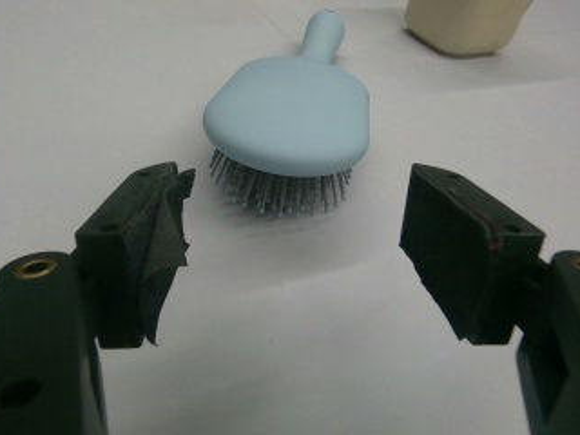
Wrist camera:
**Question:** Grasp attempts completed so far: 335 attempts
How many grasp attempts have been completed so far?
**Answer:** So far, 335 grasp attempts have been completed.

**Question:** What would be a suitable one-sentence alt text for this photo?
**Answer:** A light blue hairbrush lies bristles-down on a white surface in front of an open black gripper.

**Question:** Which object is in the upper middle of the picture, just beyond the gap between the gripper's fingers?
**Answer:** It is a light blue paddle hairbrush.

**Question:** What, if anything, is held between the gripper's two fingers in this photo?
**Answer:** Nothing

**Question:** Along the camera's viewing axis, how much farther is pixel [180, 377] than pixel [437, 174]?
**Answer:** Around 2.2 cm

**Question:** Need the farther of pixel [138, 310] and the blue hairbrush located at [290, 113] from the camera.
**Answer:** The blue hairbrush located at [290, 113]

